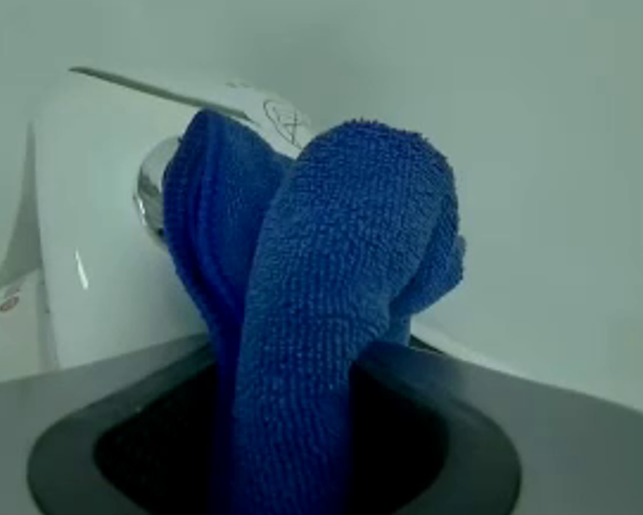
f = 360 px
[INFO] the blue cloth @ (319, 255) vs the spot at pixel (591, 271) farther: the spot at pixel (591, 271)
[INFO] the spot at pixel (546, 181) vs the spot at pixel (335, 388) nearer: the spot at pixel (335, 388)
[INFO] the spot at pixel (603, 297) depth value: 330 millimetres
[INFO] the spot at pixel (546, 181) to the blue cloth @ (319, 255) dist: 304 millimetres
[INFO] the spot at pixel (307, 328) range from camera: 84 millimetres
[INFO] depth of the spot at pixel (290, 364): 84 millimetres
[INFO] distance from camera to the spot at pixel (124, 388): 72 millimetres
